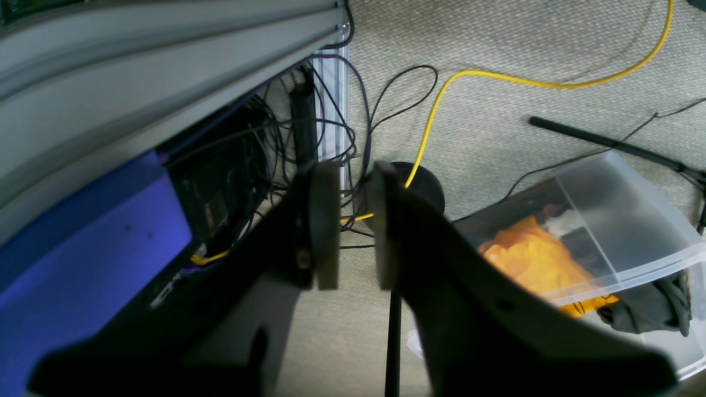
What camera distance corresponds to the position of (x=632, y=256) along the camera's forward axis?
17.46 inches

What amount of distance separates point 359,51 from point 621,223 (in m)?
0.546

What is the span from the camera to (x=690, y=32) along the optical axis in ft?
1.570

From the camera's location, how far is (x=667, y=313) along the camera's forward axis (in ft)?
1.662

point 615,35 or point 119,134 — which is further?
point 615,35

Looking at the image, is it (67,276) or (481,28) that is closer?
(67,276)

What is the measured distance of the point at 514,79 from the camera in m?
0.562

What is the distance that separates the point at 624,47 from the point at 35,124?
737 mm

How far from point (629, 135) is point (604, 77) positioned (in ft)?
0.450

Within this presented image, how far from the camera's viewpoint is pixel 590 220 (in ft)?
1.769

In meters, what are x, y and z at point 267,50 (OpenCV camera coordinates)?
(-0.077, -0.132, 0.269)

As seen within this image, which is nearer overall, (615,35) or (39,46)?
(39,46)

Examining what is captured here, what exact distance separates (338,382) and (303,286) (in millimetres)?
1590

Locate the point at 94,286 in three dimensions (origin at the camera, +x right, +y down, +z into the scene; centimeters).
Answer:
(-9.8, 3.3, 11.3)

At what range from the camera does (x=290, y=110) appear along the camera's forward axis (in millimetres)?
615

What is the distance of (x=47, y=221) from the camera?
108 millimetres

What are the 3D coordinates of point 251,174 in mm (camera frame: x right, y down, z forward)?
(-220, -53, 655)

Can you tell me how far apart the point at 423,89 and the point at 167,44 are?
0.517 meters

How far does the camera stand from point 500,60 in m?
0.551

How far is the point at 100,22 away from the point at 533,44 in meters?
0.616

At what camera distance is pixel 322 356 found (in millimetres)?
1317
